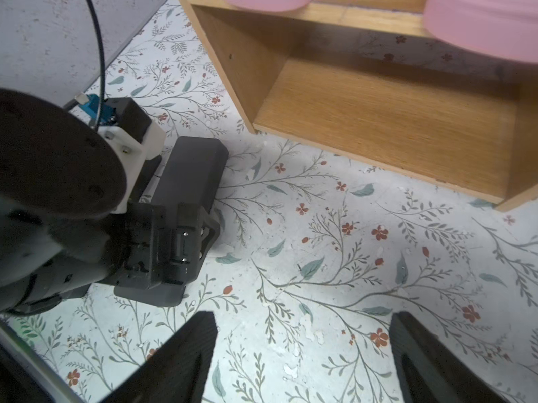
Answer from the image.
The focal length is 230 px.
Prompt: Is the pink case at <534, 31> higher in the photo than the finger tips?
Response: Yes.

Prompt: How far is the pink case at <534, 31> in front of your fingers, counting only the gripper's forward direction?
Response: Projected onto the approach axis, the distance from the fingertips to the pink case at <534, 31> comes to 2.0in.

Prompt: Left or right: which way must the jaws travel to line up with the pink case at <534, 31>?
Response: In the photo, the pink case at <534, 31> is found to the right of the gripper.

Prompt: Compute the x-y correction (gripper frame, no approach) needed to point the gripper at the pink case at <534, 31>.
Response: Aligning the claw with the pink case at <534, 31> in the end effector's frame takes 3.8in right and 4.1in up.

